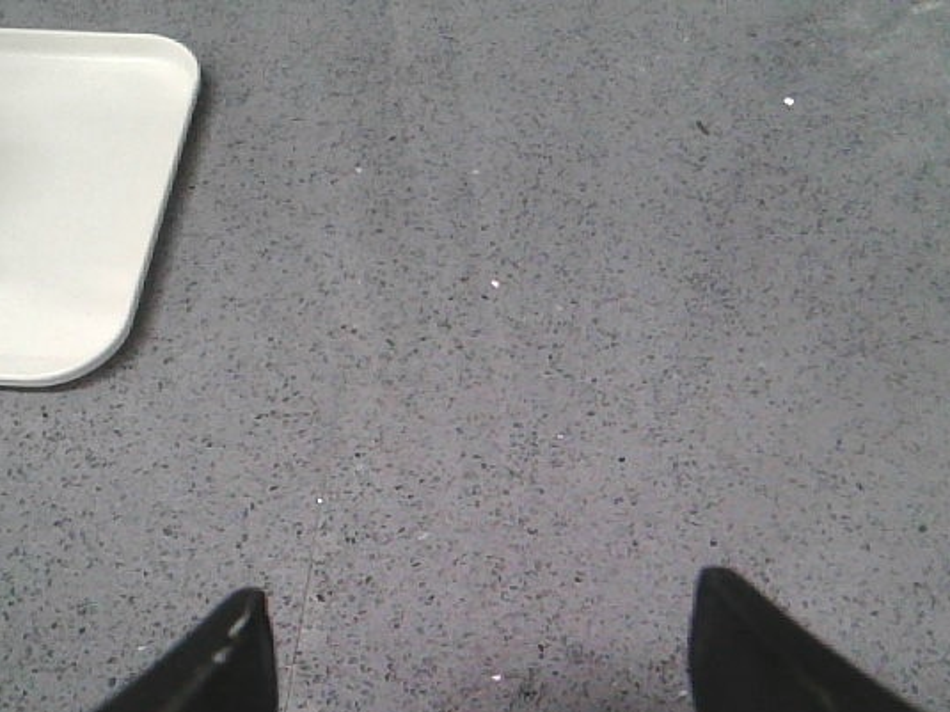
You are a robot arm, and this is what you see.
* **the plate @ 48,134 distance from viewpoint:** 444mm
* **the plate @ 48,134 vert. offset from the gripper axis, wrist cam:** 43mm up
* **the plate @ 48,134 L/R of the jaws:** Left
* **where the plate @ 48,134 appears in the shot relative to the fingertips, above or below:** Above
